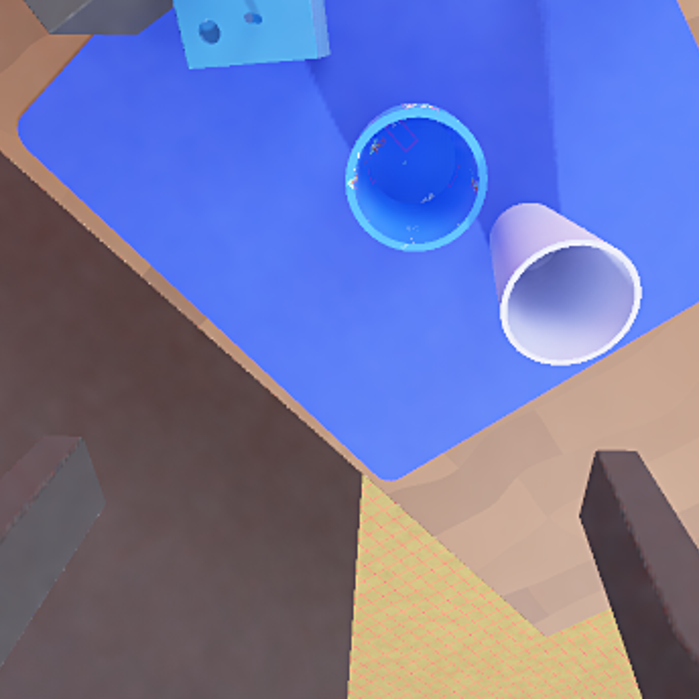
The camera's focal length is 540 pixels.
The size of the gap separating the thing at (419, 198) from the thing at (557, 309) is 26mm.
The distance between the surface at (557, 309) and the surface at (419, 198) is 115mm.
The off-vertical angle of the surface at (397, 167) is 90 degrees.
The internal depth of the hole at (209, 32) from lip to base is 5mm.
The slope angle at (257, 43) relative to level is 0 degrees.
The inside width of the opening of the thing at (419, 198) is 67mm.
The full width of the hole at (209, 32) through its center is 10mm.
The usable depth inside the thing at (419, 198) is 63mm.
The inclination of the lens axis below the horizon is 59 degrees.
